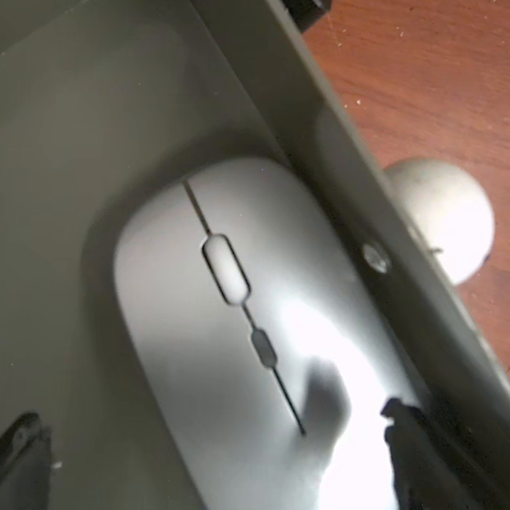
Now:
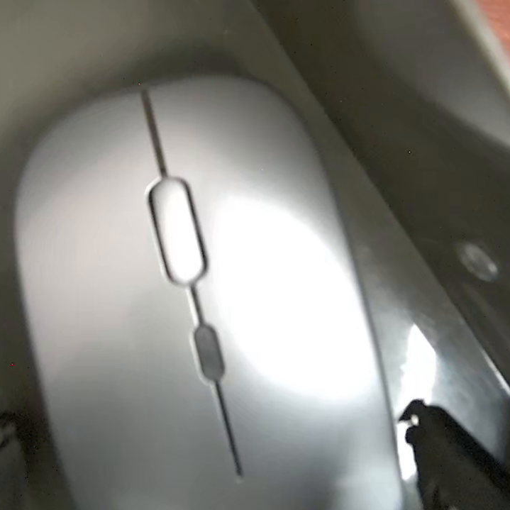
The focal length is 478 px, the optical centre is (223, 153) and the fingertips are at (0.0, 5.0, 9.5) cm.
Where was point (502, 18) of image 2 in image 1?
[486, 112]
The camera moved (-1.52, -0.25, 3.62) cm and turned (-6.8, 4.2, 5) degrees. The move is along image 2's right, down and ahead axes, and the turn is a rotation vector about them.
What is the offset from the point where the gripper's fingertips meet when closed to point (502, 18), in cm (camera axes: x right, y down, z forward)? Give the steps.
Same point in image 1: (486, 112)
Lens distortion: small
Corrected for the turn = (486, 112) rotated by (6.8, -4.2, -5) degrees = (440, 36)
Disparity in x = 440 - 502 = -62 px
Pixels from centre = 440 - 223 = 217 px
Depth = (focal length * move right - pixels from centre * move ahead) / disparity = (478 * (-1.52) - 217 * 3.62) / (-62) = (-726.56 - 785.54) / (-62) = -1512.1 / (-62) = 24.4 cm
Right of the camera ~ 14.3 cm
Down from the camera ~ -6.5 cm
From the fingertips = (right, down, depth) - fingertips = (14.3, -6.5, 24.4) - (0.0, 5.0, 9.5) = (14.3, -11.5, 14.9) cm
Between the fingers? no
